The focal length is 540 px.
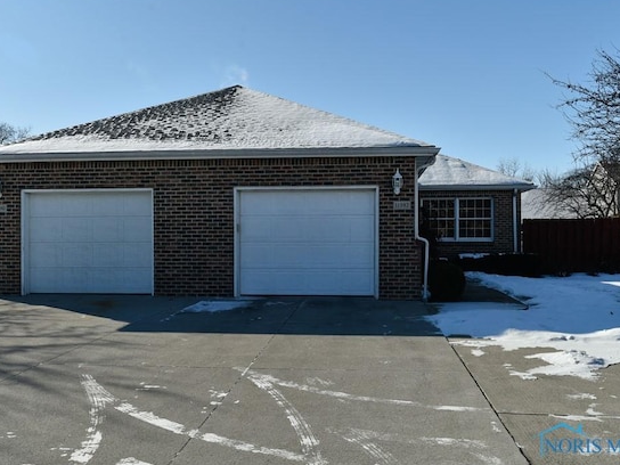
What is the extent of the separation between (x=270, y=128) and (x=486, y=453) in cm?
1002

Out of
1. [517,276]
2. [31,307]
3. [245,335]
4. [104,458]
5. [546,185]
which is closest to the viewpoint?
[104,458]

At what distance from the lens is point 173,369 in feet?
19.7

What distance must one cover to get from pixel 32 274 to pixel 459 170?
51.9 ft

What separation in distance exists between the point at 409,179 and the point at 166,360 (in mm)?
6761

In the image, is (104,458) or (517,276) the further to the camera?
(517,276)

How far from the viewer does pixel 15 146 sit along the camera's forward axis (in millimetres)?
12567

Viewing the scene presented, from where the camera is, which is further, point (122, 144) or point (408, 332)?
point (122, 144)

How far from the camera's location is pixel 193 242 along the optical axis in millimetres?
11679

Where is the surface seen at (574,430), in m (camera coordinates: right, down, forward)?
(2.07, 1.55, 4.24)

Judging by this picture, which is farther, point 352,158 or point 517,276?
point 517,276

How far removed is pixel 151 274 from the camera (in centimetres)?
1185

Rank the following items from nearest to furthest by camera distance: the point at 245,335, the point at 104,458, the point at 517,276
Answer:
the point at 104,458 < the point at 245,335 < the point at 517,276

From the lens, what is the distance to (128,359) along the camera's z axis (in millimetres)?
6462

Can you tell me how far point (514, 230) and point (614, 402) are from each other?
15.9 m

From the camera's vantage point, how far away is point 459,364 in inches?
247

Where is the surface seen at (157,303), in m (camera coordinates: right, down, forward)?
(-3.09, 1.45, 10.79)

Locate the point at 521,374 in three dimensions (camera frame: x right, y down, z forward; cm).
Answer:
(227, 153, 582)

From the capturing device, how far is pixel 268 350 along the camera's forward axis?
6.95 meters

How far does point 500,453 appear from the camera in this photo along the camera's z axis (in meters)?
3.84

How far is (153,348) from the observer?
23.1 ft

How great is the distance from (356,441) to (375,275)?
740cm

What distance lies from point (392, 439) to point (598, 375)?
2960 millimetres
